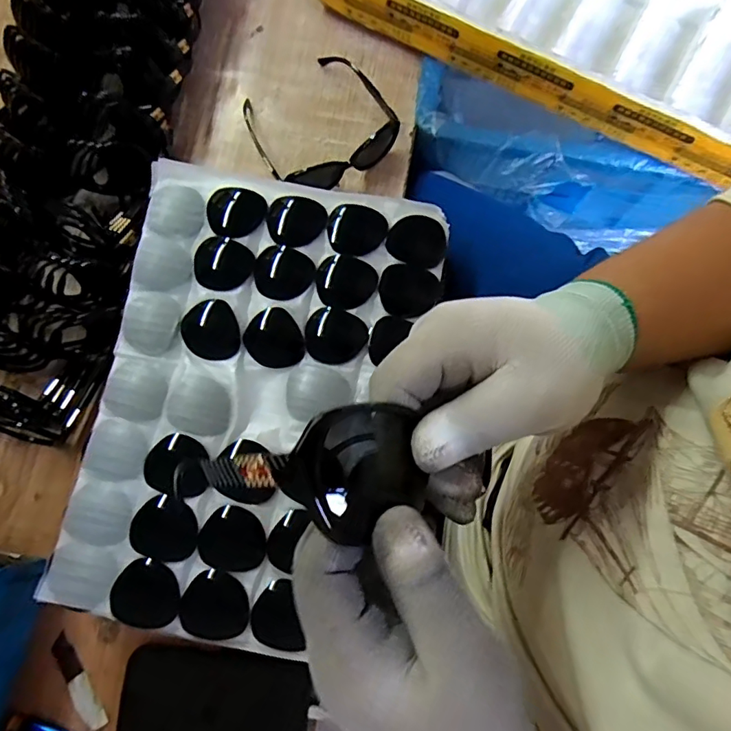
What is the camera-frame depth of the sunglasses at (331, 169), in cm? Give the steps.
Edges: (262, 160), (380, 92)
Actual span parallel to the image plane ≈ 14.8 cm
Span in the image = sqrt((380 - 262)^2 + (160 - 92)^2) = 136 px
Focal length ≈ 500 px
Distance = focal length * actual span / span in the image = 500 * 14.8 / 136 = 54.4 cm
